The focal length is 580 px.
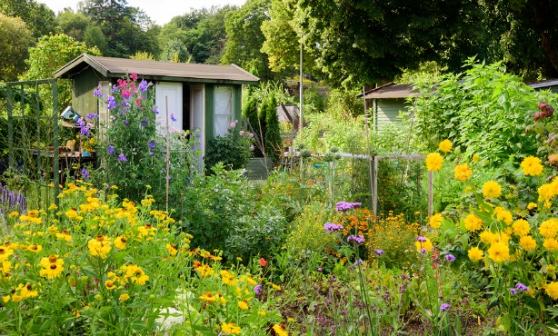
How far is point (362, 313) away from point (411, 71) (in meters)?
17.7

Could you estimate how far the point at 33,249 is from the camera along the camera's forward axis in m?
2.31

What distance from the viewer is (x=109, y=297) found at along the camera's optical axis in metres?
2.36

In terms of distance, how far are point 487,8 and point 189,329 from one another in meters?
20.3

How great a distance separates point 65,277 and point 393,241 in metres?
3.53

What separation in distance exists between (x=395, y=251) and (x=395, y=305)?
1414 millimetres

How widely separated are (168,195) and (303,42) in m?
15.6

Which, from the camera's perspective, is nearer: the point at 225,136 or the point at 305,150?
the point at 305,150

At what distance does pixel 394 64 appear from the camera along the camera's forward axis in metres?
19.4

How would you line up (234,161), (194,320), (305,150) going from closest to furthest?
(194,320), (305,150), (234,161)

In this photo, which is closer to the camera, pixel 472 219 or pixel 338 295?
pixel 472 219

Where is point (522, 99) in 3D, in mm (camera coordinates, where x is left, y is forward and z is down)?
(-2420, 5809, -683)

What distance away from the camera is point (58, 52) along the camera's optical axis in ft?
61.9

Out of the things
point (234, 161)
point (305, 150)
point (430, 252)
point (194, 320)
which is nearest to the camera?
point (194, 320)

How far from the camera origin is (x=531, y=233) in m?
3.01

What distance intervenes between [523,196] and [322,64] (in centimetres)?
1759

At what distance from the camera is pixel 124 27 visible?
51.6 m

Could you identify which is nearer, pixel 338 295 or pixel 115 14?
pixel 338 295

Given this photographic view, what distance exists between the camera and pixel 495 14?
66.4 ft

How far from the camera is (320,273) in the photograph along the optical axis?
4809mm

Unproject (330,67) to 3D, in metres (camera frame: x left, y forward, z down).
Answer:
(-1.79, 20.30, -3.49)

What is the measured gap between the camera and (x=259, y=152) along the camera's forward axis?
1925 centimetres

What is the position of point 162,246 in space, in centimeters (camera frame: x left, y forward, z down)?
(59, 295, 40)
